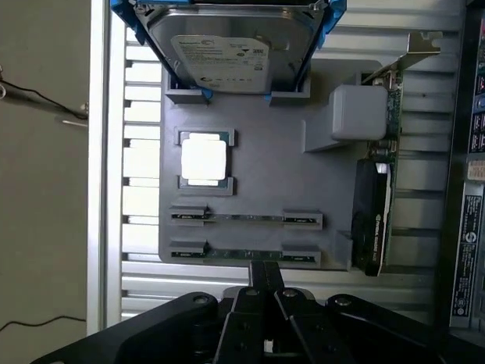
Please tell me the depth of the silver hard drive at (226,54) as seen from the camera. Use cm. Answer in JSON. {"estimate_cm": 20.7}
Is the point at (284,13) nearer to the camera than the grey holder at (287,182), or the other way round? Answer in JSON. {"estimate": "point at (284,13)"}
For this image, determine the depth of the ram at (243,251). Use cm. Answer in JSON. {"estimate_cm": 30.6}
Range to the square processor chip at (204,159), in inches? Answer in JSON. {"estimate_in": 11.6}
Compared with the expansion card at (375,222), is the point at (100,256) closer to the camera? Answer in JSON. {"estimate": false}
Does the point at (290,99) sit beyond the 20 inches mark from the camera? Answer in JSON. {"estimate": false}
